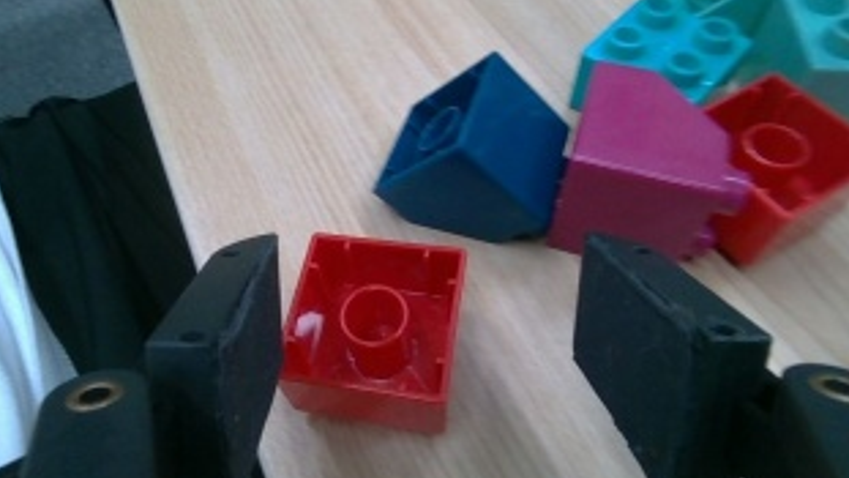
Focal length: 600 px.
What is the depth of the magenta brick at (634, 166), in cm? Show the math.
True size ~ 3.5 cm
Edge pixels: (570, 150), (745, 196)
Size in pixels = sqrt((745 - 570)**2 + (196 - 150)**2) = 181 px
Distance = focal length * true size / size in pixels = 600 * 3.5 / 181 = 11.6 cm
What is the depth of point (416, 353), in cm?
11.6
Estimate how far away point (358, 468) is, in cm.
11.8
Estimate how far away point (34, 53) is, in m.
1.241
